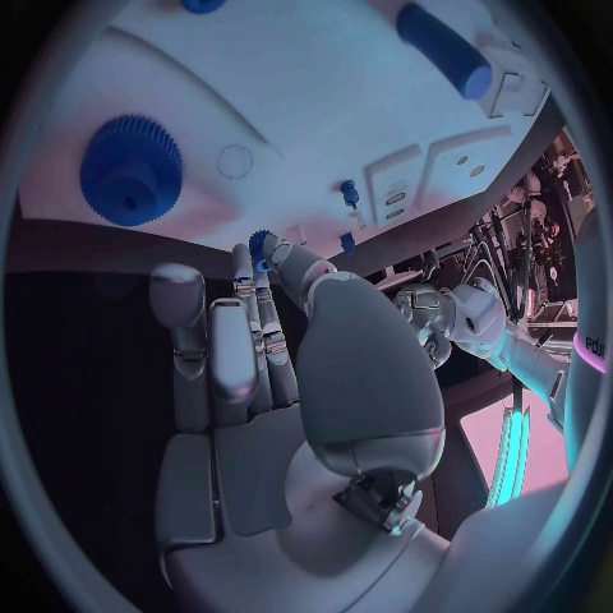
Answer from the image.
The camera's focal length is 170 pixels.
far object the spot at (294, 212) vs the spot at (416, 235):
The spot at (416, 235).
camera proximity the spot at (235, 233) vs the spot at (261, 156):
The spot at (261, 156).
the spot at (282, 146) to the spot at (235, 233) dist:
0.089m.
